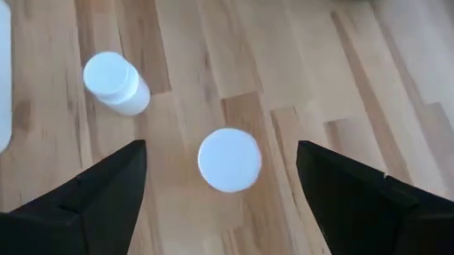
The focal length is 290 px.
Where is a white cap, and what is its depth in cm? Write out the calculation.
Pixel: (230, 154)
Opposite edges: (229, 128), (229, 192)
Apparent size = 192 - 128 = 64 px
Actual size ≈ 4.4 cm
Distance from the camera = focal length × actual size / apparent size = 290 × 4.4 / 64 = 19.9 cm
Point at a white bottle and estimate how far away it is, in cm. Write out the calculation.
Pixel: (114, 80)
Opposite edges: (100, 101), (134, 67)
Apparent size = √((134 - 100)² + (101 - 67)²) = 48 px
Actual size ≈ 3.8 cm
Distance from the camera = focal length × actual size / apparent size = 290 × 3.8 / 48 = 23.0 cm
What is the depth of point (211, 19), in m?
0.305
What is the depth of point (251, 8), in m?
0.306
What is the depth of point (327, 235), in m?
0.086
